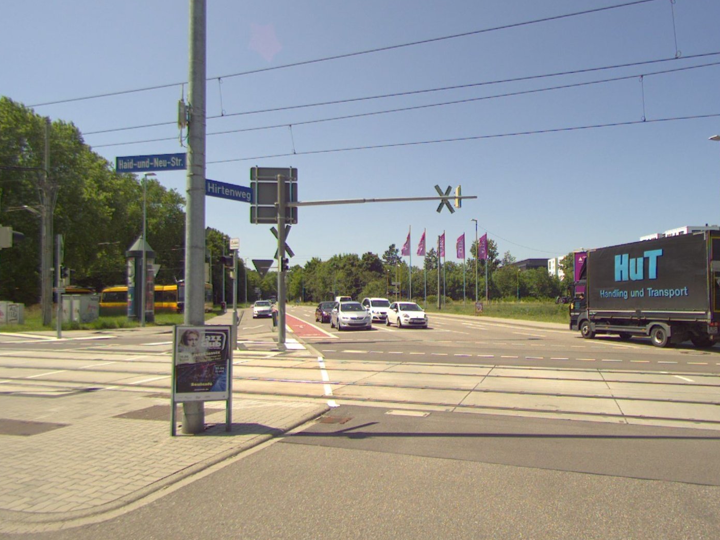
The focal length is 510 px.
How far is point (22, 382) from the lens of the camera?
1042 centimetres

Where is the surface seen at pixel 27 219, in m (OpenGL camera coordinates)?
(-27.35, 3.95, -44.53)

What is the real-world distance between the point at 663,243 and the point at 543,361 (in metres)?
7.73

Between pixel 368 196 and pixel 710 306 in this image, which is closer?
pixel 710 306

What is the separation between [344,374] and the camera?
35.6 feet

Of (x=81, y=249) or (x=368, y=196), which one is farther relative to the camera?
(x=81, y=249)

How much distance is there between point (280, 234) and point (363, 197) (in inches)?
139

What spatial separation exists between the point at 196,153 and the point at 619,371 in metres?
9.45

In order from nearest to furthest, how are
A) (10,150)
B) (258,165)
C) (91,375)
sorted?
(91,375), (258,165), (10,150)

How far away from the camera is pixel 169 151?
638 centimetres

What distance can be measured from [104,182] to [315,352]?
45.1 metres

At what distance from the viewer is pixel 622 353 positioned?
1381 cm

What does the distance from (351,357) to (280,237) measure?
24.2ft

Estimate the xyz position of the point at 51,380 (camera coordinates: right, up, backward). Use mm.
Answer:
(-6128, -2119, -10606)

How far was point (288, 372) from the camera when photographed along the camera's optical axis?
11303mm

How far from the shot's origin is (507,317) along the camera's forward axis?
121 ft

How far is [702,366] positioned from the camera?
1138cm

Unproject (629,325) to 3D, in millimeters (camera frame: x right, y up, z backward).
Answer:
(10338, -2053, -18643)

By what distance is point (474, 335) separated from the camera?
1999cm

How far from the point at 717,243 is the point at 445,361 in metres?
9.54

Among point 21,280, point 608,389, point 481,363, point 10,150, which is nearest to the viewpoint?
point 608,389

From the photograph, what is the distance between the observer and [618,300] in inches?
752

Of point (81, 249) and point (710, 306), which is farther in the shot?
point (81, 249)
